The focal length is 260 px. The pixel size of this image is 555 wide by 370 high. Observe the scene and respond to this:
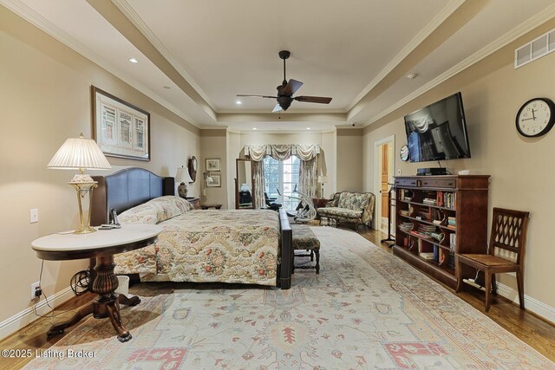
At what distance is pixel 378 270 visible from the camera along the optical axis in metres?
3.52

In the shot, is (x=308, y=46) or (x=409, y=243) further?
(x=409, y=243)

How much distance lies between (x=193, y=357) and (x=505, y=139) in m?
3.54

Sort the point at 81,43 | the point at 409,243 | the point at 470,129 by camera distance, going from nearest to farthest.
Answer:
the point at 81,43 < the point at 470,129 < the point at 409,243

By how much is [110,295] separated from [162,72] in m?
2.78

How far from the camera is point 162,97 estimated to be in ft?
15.0

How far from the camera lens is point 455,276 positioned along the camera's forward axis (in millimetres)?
2924

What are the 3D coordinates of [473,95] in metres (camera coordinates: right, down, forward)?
(2.37, -1.08, 3.12)

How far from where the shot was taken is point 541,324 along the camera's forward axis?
86.9 inches

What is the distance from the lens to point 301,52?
139 inches

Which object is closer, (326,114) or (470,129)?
(470,129)

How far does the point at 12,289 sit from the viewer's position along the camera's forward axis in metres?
2.08

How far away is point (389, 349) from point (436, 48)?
304cm

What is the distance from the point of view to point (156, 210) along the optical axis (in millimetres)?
3186

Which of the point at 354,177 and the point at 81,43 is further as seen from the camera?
the point at 354,177

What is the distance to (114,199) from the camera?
3049 mm

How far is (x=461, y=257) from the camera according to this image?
2.79 meters

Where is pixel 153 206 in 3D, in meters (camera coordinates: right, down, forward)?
(-1.56, 0.27, 3.25)

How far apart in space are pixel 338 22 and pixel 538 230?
2.85m

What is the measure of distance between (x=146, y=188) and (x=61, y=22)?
2.23 meters

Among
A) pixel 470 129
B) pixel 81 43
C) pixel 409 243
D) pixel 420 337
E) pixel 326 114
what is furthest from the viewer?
pixel 326 114

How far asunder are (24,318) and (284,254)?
2.35m

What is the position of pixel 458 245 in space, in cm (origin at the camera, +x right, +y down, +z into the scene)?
(203, 68, 290)
